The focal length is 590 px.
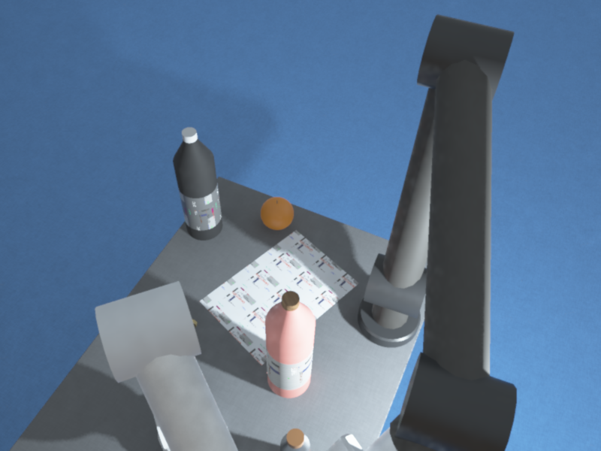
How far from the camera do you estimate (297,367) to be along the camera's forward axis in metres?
1.083

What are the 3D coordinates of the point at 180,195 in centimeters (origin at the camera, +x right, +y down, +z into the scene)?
(-26.8, -6.8, 132.7)

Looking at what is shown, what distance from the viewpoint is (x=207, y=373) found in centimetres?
121.8

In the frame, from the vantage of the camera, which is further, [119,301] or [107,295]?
[107,295]

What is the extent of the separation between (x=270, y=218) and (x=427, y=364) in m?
0.784

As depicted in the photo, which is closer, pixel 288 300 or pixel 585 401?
pixel 288 300

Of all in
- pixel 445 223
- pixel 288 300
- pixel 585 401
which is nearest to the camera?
pixel 445 223

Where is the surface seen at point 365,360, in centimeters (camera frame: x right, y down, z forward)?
(13.7, 28.3, 124.5)

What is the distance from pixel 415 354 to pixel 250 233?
107.6 centimetres

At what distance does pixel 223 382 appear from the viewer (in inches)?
47.53

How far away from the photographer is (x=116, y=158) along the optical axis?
2.833 m

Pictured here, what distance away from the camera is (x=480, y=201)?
0.742 meters

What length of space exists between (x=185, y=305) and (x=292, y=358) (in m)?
0.450

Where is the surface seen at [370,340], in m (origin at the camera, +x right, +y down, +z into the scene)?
(0.150, 0.245, 1.265)

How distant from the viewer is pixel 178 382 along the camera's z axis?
0.640 metres

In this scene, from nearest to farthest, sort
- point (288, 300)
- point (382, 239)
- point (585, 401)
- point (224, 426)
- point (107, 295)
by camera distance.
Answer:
point (224, 426) → point (288, 300) → point (382, 239) → point (585, 401) → point (107, 295)

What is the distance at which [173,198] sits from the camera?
2.688 metres

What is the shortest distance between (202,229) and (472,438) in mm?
893

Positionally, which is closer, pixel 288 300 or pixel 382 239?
pixel 288 300

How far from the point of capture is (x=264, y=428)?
115.1cm

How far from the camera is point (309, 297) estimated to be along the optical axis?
4.387 ft

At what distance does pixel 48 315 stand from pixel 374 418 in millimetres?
1598

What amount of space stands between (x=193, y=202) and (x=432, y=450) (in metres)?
0.818
